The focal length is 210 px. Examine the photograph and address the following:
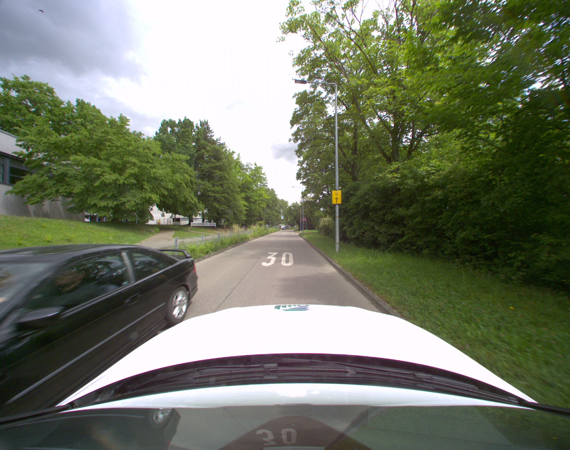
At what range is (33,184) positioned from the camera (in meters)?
18.1

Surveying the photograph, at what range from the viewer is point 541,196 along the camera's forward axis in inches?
174

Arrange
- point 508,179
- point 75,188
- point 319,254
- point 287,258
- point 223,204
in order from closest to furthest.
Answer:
point 508,179 → point 287,258 → point 319,254 → point 75,188 → point 223,204

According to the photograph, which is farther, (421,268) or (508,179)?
(421,268)

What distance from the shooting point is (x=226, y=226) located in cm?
4209

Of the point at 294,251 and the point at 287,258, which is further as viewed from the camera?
the point at 294,251

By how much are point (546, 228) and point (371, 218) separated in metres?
6.07

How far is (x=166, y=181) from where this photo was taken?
76.5ft

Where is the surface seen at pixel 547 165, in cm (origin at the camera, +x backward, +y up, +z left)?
(-389, 104, -472)

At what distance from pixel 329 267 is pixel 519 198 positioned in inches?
196

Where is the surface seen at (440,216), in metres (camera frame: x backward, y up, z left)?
(-6.96, 0.24, -4.93)

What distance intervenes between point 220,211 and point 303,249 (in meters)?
24.0

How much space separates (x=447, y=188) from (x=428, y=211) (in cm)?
129

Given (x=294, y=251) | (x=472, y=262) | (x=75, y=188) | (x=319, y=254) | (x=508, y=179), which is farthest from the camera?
(x=75, y=188)

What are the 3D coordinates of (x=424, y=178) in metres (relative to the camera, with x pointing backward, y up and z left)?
(-7.11, 1.49, -4.53)

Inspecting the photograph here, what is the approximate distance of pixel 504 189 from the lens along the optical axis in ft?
13.7

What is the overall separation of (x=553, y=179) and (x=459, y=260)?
3182mm

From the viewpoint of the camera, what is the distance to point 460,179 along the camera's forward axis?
6.27 m

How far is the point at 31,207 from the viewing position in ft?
70.1

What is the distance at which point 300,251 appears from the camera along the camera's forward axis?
482 inches

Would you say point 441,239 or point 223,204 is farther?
point 223,204

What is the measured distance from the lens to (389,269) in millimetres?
5249

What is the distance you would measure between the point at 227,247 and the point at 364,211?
859cm
